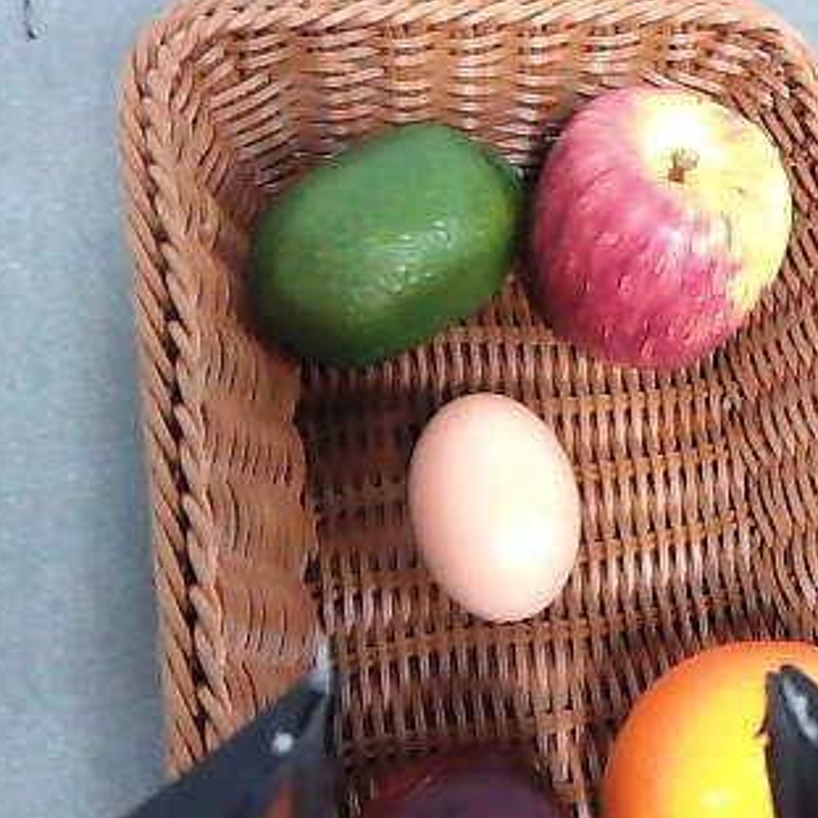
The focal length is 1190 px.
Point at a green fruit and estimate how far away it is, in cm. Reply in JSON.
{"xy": [393, 238], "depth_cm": 30.1}
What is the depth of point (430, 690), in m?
0.315
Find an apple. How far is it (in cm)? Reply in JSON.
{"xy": [664, 209], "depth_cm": 30.2}
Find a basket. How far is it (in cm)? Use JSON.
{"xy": [769, 487], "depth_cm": 34.9}
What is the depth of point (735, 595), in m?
0.344
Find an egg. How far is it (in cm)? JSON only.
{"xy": [493, 487], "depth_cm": 29.8}
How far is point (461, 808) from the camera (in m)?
0.251
